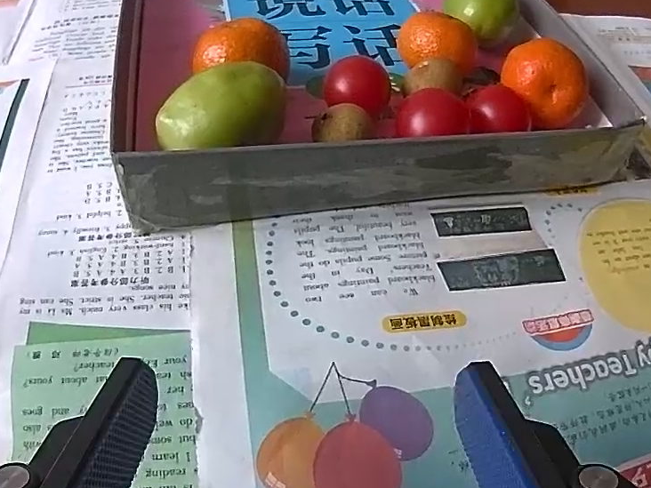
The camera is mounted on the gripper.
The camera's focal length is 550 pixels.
approx. length of the large green fruit at x=230, y=105	4 centimetres.
